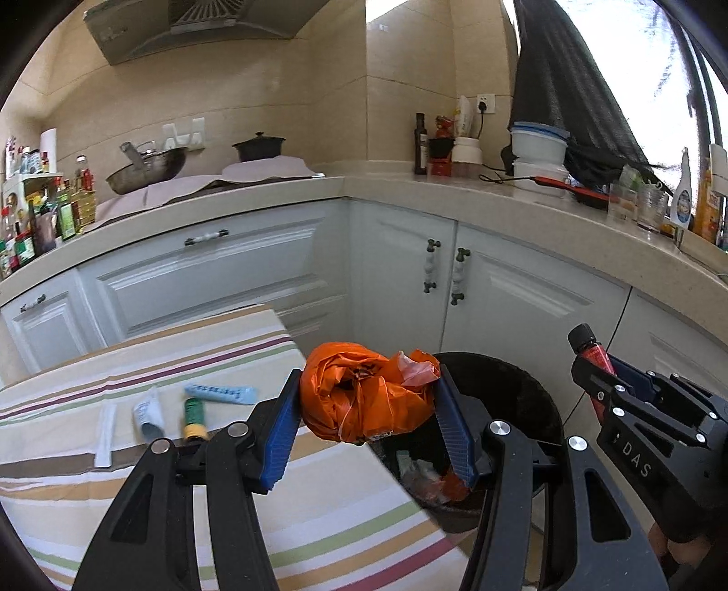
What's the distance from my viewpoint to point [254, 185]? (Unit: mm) The camera is 639 mm from point [254, 185].
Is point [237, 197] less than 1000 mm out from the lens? Yes.
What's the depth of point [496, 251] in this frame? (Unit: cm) Estimated at 44.2 cm.
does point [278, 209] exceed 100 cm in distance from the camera No.
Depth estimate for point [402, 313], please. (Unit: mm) Approximately 725 mm.
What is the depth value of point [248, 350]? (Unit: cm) The depth is 33.8 cm.
